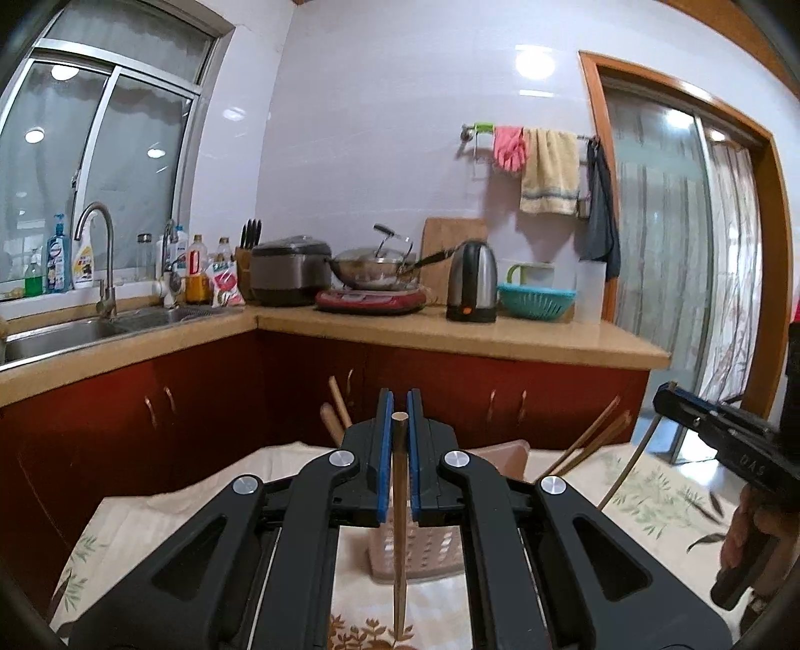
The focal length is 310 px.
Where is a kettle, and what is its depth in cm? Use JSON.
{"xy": [473, 267], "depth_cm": 79.5}
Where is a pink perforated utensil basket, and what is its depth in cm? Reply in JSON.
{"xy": [434, 554], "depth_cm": 25.2}
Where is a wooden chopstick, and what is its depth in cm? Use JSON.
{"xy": [623, 420], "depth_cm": 22.4}
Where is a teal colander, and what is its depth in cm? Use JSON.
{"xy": [540, 303], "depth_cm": 88.7}
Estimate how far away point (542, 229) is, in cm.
109.3
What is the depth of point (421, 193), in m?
1.215
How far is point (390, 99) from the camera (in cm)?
117.6
